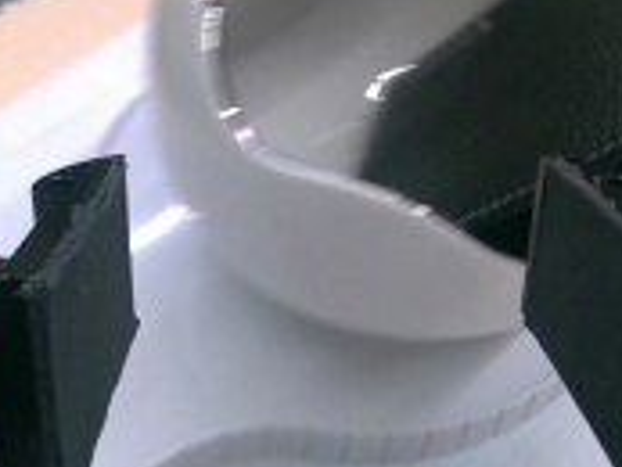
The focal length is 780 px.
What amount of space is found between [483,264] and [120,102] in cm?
17.4

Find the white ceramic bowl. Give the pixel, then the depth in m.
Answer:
(293, 228), 0.159 m

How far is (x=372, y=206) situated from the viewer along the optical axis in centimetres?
14.5

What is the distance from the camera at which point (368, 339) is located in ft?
0.698

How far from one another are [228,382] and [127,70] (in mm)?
146

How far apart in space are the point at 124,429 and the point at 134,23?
0.619ft

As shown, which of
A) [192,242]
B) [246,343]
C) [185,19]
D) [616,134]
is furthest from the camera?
[192,242]

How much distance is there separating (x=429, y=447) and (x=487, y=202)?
0.076m

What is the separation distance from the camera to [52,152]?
26.8cm

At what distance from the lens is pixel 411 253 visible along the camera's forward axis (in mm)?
153

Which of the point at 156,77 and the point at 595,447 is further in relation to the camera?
the point at 595,447

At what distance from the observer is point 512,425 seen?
0.693 feet

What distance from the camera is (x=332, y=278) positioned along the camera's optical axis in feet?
0.556

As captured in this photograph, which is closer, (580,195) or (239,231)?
(580,195)

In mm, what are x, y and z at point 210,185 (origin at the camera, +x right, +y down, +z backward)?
(-22, -10, -167)

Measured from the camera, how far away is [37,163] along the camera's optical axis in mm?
265

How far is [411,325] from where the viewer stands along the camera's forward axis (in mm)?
181

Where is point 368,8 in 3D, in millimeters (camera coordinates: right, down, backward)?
(18, -71, -244)
